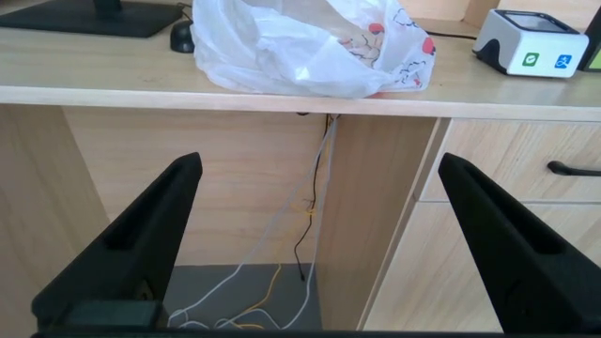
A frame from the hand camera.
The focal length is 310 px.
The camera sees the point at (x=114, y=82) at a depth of 0.329 meters.
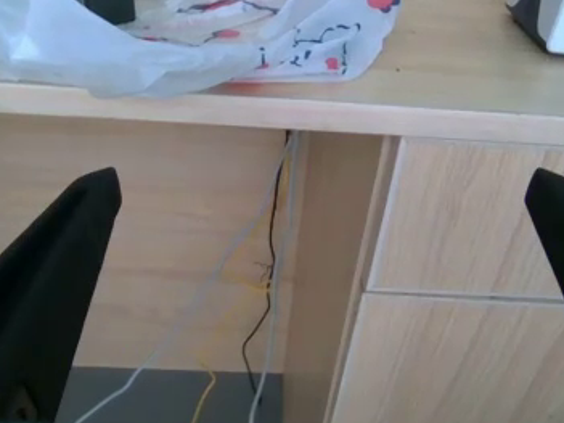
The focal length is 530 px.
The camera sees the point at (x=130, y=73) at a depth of 0.208 meters.
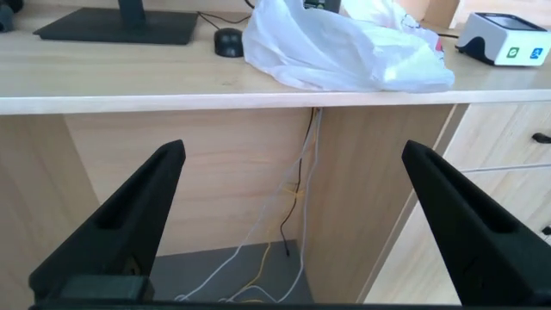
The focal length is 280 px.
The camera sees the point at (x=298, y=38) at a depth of 0.324 meters.
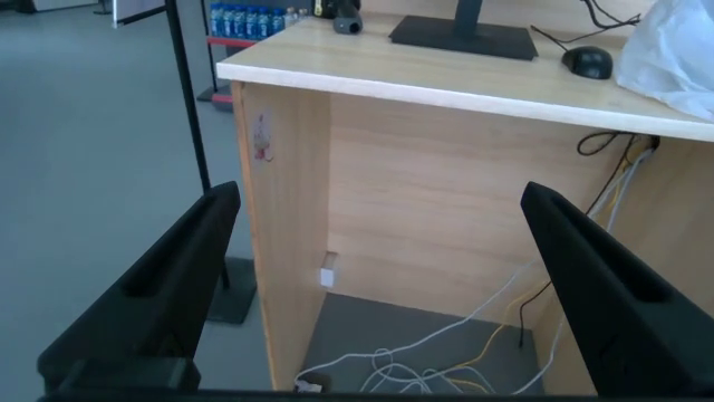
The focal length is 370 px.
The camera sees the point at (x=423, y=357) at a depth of 1.131 meters.
